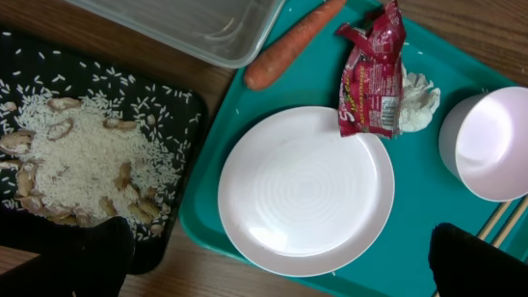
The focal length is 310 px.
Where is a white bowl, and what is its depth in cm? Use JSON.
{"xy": [500, 127], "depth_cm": 36.2}
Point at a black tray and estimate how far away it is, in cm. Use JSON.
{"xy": [8, 228], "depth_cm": 30.1}
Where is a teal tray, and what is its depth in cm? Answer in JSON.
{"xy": [389, 272], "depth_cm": 38.0}
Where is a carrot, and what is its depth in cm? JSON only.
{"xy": [274, 61], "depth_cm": 29.2}
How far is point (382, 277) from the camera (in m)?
0.38
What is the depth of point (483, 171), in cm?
36.5
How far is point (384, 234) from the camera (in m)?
0.37
